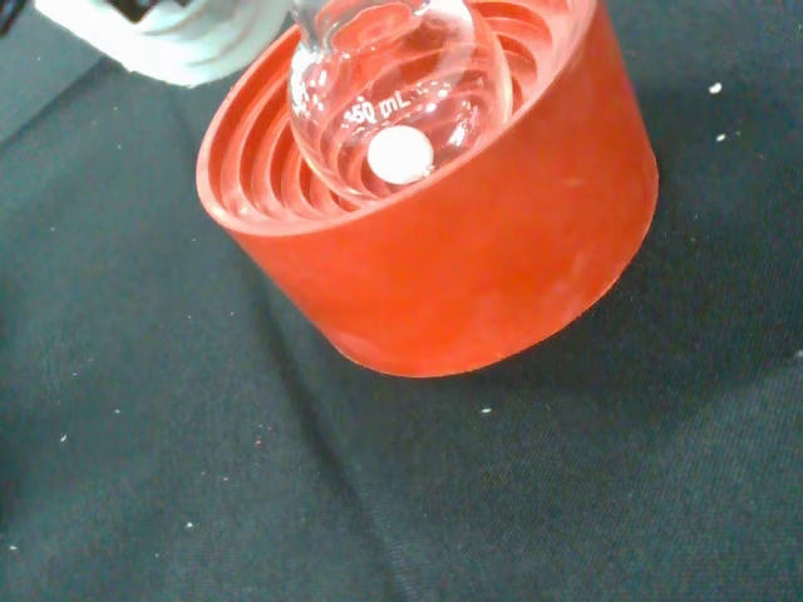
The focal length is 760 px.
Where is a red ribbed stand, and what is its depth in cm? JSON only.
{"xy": [436, 279], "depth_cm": 14.3}
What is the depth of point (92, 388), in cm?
22.5
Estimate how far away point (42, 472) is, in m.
0.211
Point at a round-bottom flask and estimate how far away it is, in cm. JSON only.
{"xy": [399, 87], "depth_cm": 15.9}
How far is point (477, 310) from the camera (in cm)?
15.1
